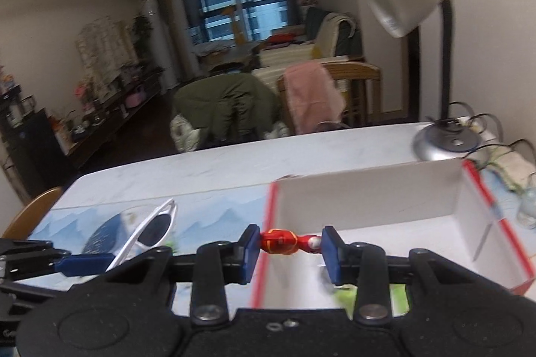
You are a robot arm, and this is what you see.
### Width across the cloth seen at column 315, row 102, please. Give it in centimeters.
Around 21.9 cm.

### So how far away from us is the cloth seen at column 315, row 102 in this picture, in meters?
Around 1.196 m.

